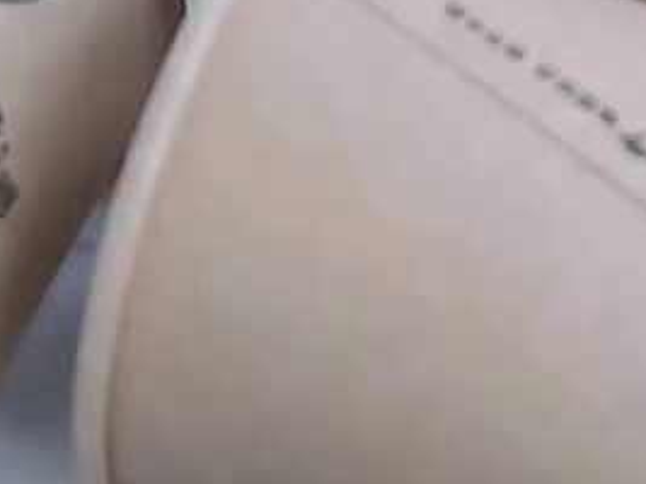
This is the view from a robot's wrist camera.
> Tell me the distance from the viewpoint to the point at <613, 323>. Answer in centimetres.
Approx. 9.8 cm
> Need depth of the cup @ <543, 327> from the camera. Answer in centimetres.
Approx. 9.9 cm
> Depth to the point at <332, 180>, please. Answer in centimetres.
Approx. 10.2 cm
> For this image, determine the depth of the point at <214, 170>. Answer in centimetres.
Approx. 10.3 cm
